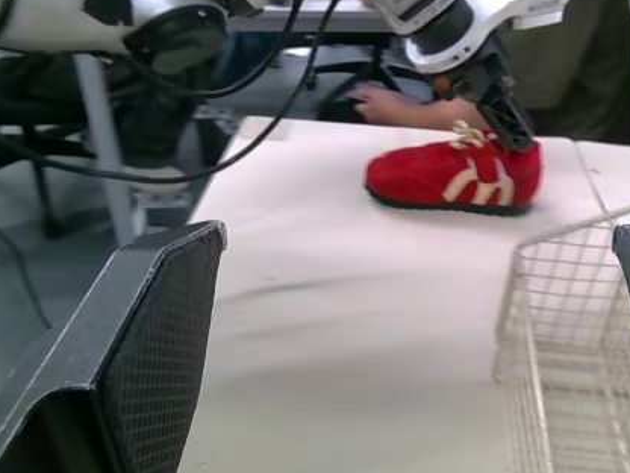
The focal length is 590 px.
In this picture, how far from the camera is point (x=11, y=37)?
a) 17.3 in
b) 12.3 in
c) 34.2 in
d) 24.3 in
b)
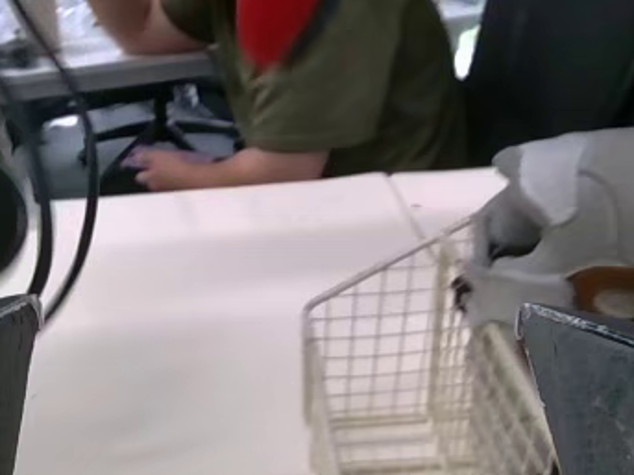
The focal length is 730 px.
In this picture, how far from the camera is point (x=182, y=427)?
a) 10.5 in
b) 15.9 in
b)
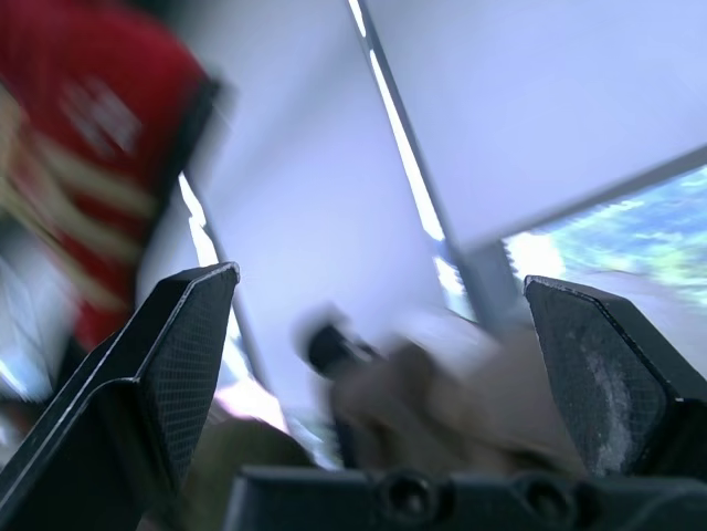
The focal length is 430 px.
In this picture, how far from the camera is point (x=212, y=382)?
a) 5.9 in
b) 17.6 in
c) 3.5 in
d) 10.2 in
c)
